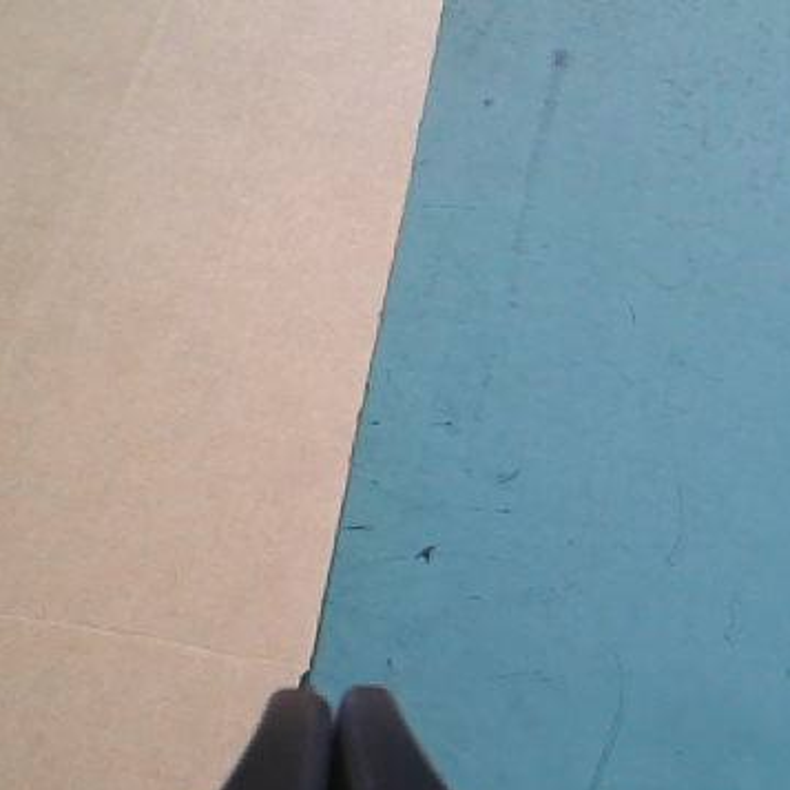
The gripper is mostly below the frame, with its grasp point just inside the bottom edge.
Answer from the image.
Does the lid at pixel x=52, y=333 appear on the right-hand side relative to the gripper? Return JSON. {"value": false}
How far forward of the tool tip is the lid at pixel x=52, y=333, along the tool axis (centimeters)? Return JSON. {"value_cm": 20.3}
